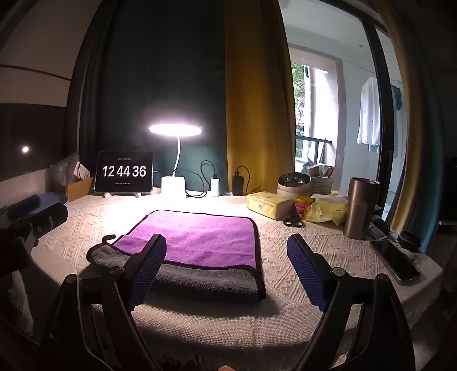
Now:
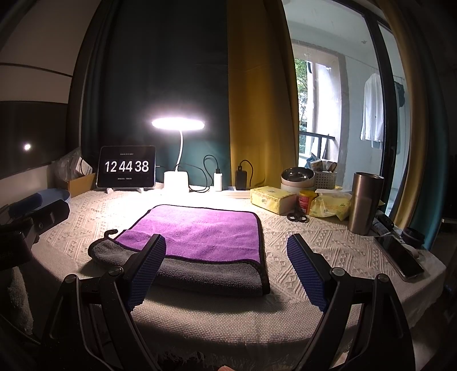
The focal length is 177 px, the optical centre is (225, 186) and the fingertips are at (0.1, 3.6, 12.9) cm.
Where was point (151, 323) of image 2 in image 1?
[149, 328]
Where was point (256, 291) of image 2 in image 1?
[252, 296]
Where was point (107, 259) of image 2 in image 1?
[106, 264]
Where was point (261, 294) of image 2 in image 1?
[257, 299]
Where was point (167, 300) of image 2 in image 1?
[165, 305]
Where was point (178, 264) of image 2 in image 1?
[176, 269]
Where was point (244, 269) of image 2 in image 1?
[240, 274]
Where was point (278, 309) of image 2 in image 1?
[274, 314]
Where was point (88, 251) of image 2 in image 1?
[87, 256]
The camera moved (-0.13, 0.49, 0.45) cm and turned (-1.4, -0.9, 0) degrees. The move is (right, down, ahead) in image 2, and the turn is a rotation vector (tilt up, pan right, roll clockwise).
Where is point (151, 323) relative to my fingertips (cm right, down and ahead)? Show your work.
Same point in image 1: (149, 328)
Lens distortion: too large to triangulate
Depth ≈ 14.6 cm
Right of the camera ≈ -8.7 cm
Down from the camera ≈ 16.1 cm
From the fingertips = (right, down, depth) − fingertips = (-8.7, 16.1, 14.6) − (0.1, 3.6, 12.9) = (-8.8, 12.5, 1.7) cm
Between the fingers? no
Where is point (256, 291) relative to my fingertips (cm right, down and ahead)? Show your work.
Same point in image 1: (252, 296)
Lens distortion: too large to triangulate
Depth ≈ 20.0 cm
Right of the camera ≈ 4.0 cm
Down from the camera ≈ 13.8 cm
From the fingertips = (right, down, depth) − fingertips = (4.0, 13.8, 20.0) − (0.1, 3.6, 12.9) = (3.9, 10.2, 7.1) cm
Between the fingers? no
